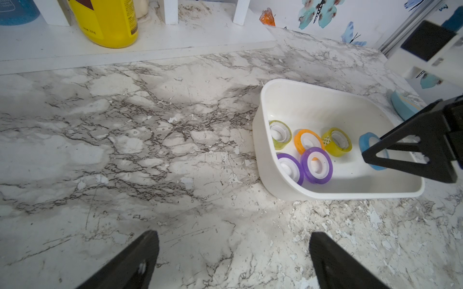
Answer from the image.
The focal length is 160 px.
**Looking at the gripper, is the yellow bottle @ (106, 19) off to its left or its right? Use a full sentence.**
To center on the yellow bottle @ (106, 19), the arm must translate left.

**Give the horizontal offset in the image from the fingertips to the purple roll @ (320, 178). Use a full sentence.**
The left/right displacement of the purple roll @ (320, 178) relative to the tool tip is 13.2 centimeters to the right.

**How far ahead of the fingertips is the yellow bottle @ (106, 19), measured along the gripper's pointing direction? Use a full sentence.**
For the fingertips to be even with the yellow bottle @ (106, 19), the arm must advance 18.7 centimeters.

**Based on the hand-eye camera, up or down to aim at the yellow bottle @ (106, 19)? Use a full sentence.**
To face the yellow bottle @ (106, 19) head-on, the arm should shift in its camera frame up.

**how far ahead of the gripper tips is the purple roll @ (320, 178) along its axis
Use a full sentence.**
Along where the gripper points, the separation between its tips and the purple roll @ (320, 178) is 13.7 centimeters.

